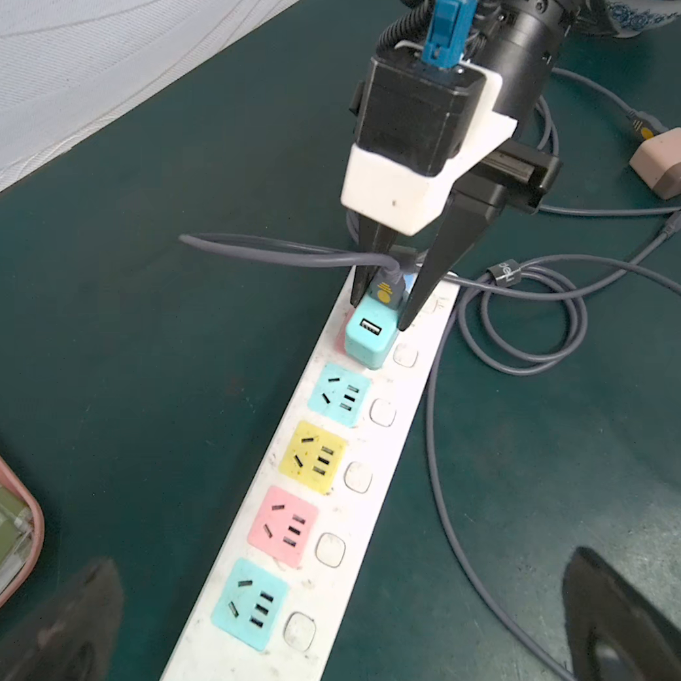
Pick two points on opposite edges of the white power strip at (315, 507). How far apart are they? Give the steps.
True size ~ 7.6 cm
Edges: (251, 484), (373, 528)
Size in pixels = sqrt((373 - 251)**2 + (528 - 484)**2) = 130 px
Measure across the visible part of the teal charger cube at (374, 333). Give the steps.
True size ~ 2.9 cm
Edges: (349, 320), (393, 344)
Size in pixels = sqrt((393 - 349)**2 + (344 - 320)**2) = 50 px
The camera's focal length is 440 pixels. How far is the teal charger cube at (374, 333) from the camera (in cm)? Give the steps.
Depth = focal length * true size / size in pixels = 440 * 2.9 / 50 = 25.5 cm
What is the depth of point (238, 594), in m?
0.246
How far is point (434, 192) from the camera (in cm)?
15.1
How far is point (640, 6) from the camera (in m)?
0.408
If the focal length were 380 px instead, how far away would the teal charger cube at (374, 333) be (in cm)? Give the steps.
Depth = focal length * true size / size in pixels = 380 * 2.9 / 50 = 22.0 cm
